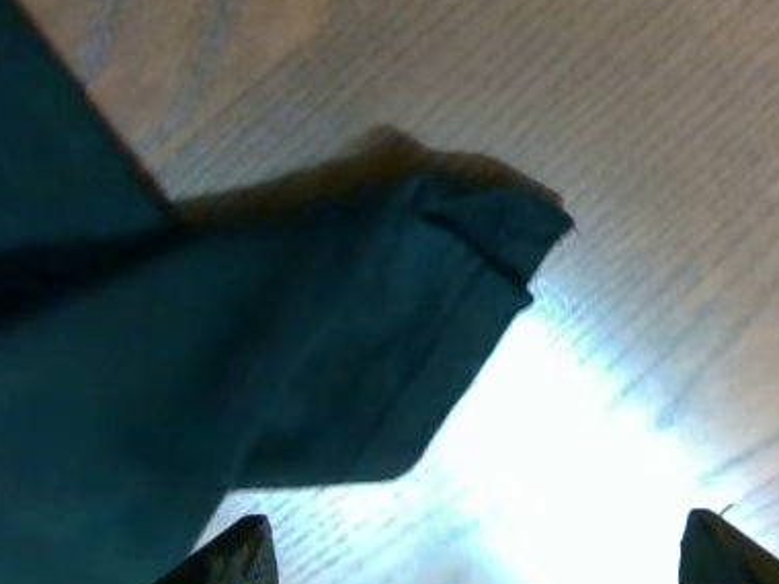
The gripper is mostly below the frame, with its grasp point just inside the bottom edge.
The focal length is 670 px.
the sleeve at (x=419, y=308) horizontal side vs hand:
left
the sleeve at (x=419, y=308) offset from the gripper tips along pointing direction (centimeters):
11
